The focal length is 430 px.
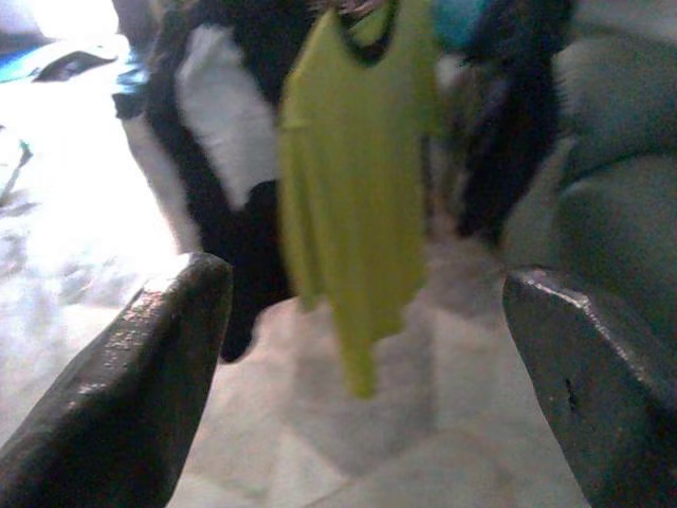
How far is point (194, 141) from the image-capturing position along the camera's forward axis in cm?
34.9

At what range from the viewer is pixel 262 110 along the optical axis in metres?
0.392

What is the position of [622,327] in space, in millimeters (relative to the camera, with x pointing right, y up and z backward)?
(43, -12, -66)

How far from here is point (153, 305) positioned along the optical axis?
2.74 inches

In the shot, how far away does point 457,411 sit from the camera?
88.0 cm

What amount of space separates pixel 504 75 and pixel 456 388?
0.663m

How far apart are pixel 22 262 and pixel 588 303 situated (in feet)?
4.762

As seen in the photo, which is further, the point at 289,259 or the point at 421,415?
the point at 421,415

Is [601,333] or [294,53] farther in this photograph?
[294,53]

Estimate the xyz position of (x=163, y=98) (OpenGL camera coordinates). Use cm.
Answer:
(-14.1, 12.0, -34.0)

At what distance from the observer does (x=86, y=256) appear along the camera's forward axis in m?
1.203

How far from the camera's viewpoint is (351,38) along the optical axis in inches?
16.55

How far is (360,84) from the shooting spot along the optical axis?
1.479ft

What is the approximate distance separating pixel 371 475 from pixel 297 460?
141 millimetres

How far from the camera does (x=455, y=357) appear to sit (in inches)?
37.77

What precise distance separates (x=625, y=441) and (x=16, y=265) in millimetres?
1462

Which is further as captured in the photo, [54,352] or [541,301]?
[54,352]
